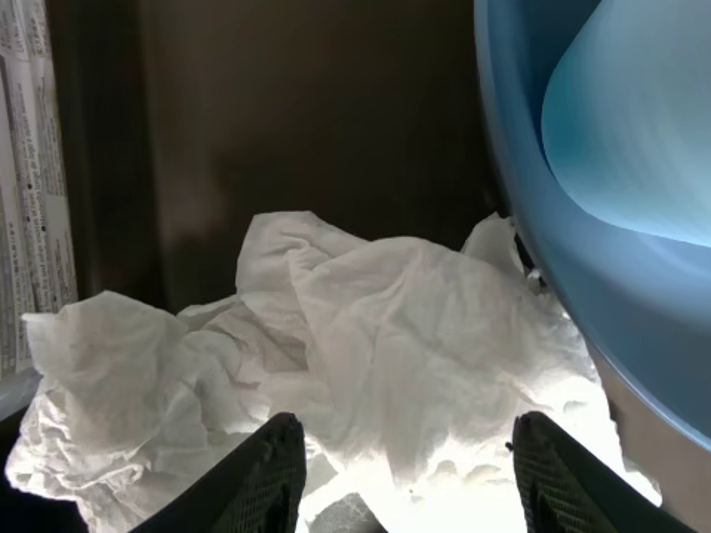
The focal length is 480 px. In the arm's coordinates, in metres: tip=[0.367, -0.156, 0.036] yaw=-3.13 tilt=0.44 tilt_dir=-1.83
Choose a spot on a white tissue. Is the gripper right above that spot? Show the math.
White tissue: pixel (390, 338)
Where the gripper would land: (397, 426)
Gap right in the picture ≈ -0.001 m
Gap up in the picture ≈ 0.019 m
Picture right, in the arm's axes = (cos(yaw), sin(yaw)) = (cos(-3.13), sin(-3.13)) = (-1.000, -0.012)
Picture up, in the arm's axes = (-sin(yaw), cos(yaw)) = (0.012, -1.000)
Move = gap right · picture right + gap up · picture up = -0.001 · (-1.000, -0.012) + 0.019 · (0.012, -1.000) = (0.001, -0.019) m
Goal = tip + move = (0.367, -0.156) + (0.001, -0.019) = (0.368, -0.175) m
Length of the move = √(0.001² + (-0.019)²) = 0.019 m
Lined up (within 0.02 m)? 0.019 < 0.02, so yes
